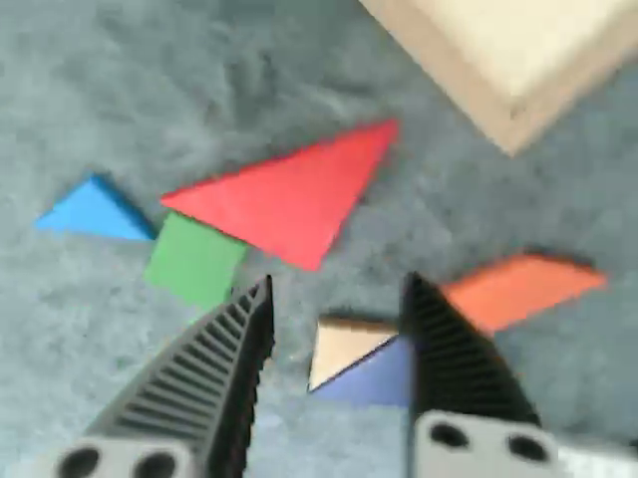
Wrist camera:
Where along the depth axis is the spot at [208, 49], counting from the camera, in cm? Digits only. 15.6
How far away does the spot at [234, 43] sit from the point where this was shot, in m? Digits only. 0.155
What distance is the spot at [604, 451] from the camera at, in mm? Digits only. 204
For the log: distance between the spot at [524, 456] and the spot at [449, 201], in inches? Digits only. 4.5
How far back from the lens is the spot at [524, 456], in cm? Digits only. 7.3
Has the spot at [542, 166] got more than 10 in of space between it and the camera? no
